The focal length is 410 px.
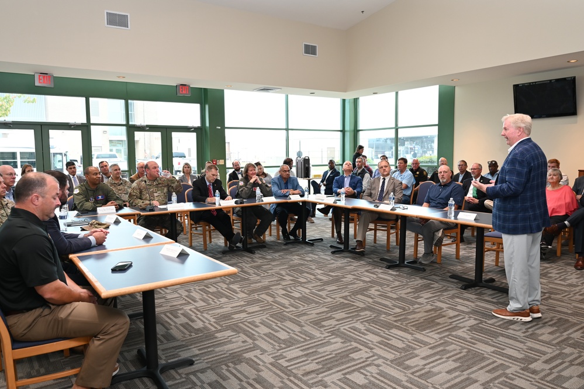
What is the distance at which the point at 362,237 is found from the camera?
6.10 metres

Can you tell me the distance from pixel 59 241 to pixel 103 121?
25.5ft

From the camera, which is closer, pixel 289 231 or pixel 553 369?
pixel 553 369

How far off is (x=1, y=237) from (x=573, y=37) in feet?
23.7

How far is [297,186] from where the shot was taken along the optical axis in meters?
7.21

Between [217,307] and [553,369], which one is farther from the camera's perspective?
[217,307]

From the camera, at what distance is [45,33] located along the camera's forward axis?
20.9ft

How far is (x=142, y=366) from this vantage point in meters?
2.87

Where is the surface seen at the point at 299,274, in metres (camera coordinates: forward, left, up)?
(5.12, -0.09, -1.00)

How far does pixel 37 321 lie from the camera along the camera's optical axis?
84.2 inches

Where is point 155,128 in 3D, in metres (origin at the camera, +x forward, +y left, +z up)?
(10.54, 3.49, 1.69)

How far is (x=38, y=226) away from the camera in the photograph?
2229 mm

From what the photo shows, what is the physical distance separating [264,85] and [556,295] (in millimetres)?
6452

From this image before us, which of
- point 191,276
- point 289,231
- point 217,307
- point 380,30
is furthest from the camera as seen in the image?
point 380,30

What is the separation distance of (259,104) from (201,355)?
30.7ft

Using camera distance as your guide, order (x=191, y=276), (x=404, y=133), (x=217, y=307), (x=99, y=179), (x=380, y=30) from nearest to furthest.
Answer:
(x=191, y=276) < (x=217, y=307) < (x=99, y=179) < (x=380, y=30) < (x=404, y=133)

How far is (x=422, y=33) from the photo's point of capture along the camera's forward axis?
26.2 feet

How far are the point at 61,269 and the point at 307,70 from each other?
7598mm

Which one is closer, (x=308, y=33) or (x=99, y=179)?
(x=99, y=179)

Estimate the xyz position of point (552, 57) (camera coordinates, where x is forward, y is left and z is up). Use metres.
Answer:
(6.29, -3.98, 2.10)

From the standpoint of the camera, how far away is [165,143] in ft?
35.1

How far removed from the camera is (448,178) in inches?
225

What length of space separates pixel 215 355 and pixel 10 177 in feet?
10.9
